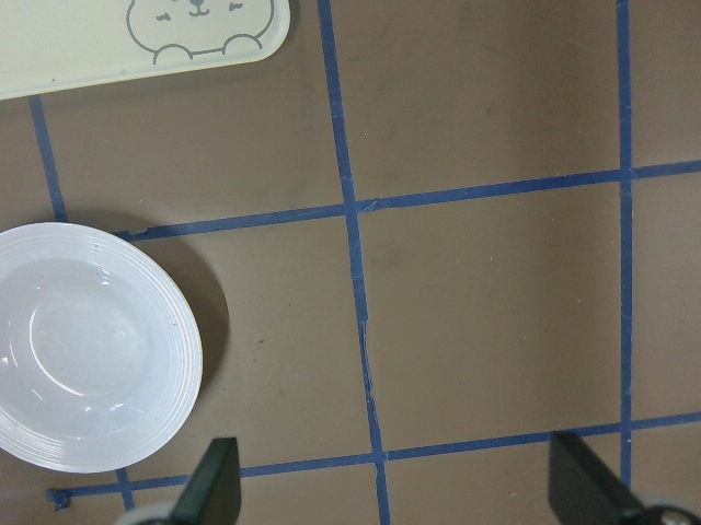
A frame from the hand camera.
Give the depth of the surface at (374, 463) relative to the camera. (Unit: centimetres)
roughly 48.6 centimetres
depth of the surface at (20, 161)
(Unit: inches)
roughly 16.6 inches
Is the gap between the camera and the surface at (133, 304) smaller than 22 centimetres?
no
